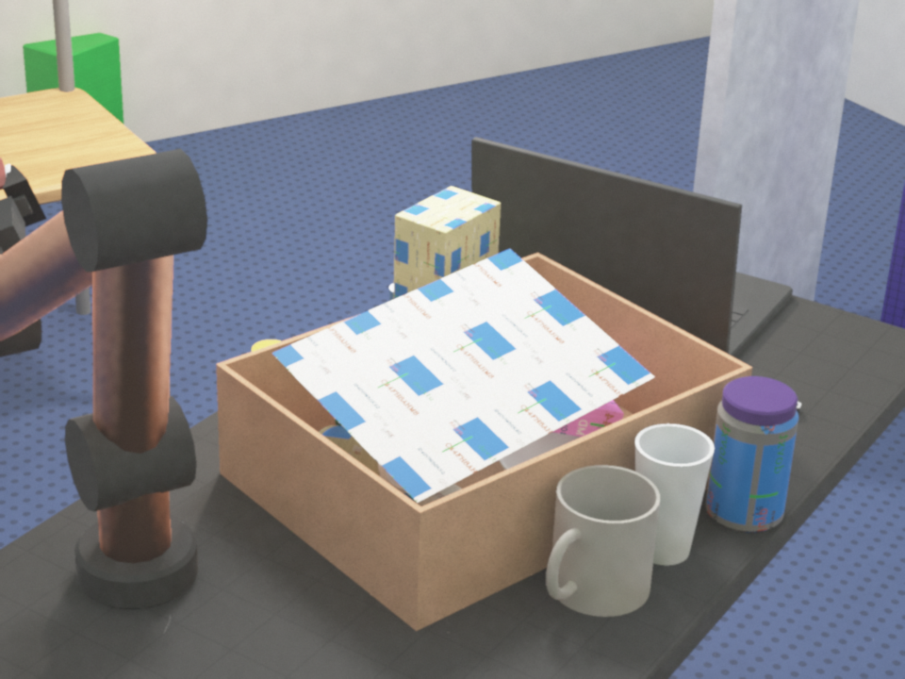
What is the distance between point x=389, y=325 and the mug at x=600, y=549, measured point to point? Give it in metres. 0.32
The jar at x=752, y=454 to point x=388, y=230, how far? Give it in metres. 2.29
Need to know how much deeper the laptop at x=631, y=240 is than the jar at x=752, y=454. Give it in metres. 0.29
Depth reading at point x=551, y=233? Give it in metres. 1.91
